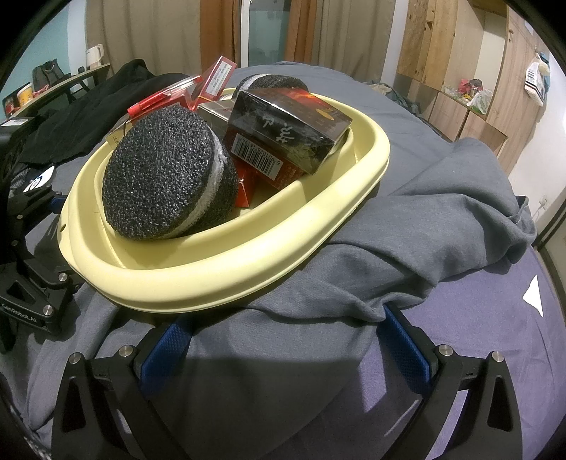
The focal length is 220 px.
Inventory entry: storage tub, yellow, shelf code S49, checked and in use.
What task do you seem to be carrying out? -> Handling a filled yellow tub
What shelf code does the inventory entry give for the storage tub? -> The shelf code given is S49.
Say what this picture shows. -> It shows a yellow tub of small boxes and dark round objects over grey and purple fabric in a room, with black gripper parts in view.
Of the two, the point at x=375, y=348 and the point at x=217, y=68, which is closest to the camera? Reply in plain English. -> That would be the point at x=375, y=348.
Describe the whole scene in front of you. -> A pale yellow oval tub holding dark, rough-textured round objects and small red and dark boxes sits above rumpled grey and purple fabric. Black gripper fingers with blue pads show at the bottom, and another black mechanical device is at the left edge. Behind are curtains, a shelf with a white mug, and wooden furniture.
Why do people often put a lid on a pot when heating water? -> A lid keeps heat in, so the water boils sooner.
